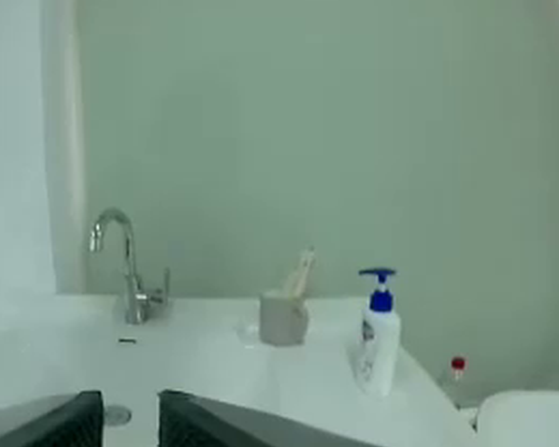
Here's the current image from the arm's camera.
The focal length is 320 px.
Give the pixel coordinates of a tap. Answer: (134, 308)
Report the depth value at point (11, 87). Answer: I'd estimate 65.5 centimeters.
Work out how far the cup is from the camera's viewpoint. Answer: The depth is 64.2 centimeters.
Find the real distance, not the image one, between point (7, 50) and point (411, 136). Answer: They're about 115.9 centimeters apart.
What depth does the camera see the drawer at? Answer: I can't find the drawer in this picture.
